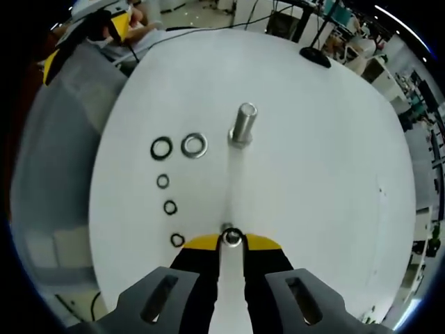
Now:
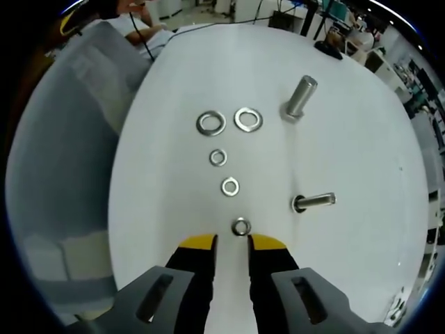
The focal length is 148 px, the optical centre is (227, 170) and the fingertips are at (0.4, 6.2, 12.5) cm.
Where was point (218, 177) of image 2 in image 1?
[162, 198]
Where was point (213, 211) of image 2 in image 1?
[157, 225]
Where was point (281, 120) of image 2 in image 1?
[228, 145]
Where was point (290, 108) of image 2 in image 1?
[236, 135]
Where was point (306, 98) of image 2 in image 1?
[249, 126]
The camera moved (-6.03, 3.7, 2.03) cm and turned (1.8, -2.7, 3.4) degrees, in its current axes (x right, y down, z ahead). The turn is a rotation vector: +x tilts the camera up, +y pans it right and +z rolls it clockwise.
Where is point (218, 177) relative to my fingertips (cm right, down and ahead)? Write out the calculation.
Same point in image 1: (162, 198)
Lens distortion: too large to triangulate
Depth by eye ≈ 14.8 cm
Right of the camera = (x - centre x) × depth / focal length = (218 - 227) × 14.8 / 148 = -0.9 cm
Down from the camera = (y - centre y) × depth / focal length = (177 - 170) × 14.8 / 148 = 0.7 cm
From the fingertips = (right, down, depth) - fingertips = (-0.9, 0.7, 14.8) - (0.4, 6.2, 12.5) = (-1.3, -5.5, 2.3) cm
Between the fingers? no
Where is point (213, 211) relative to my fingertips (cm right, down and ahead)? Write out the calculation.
Same point in image 1: (157, 225)
Lens distortion: too large to triangulate
Depth by eye ≈ 13.9 cm
Right of the camera ≈ -1.3 cm
Down from the camera ≈ 4.0 cm
From the fingertips = (right, down, depth) - fingertips = (-1.3, 4.0, 13.9) - (0.4, 6.2, 12.5) = (-1.7, -2.2, 1.4) cm
Between the fingers? no
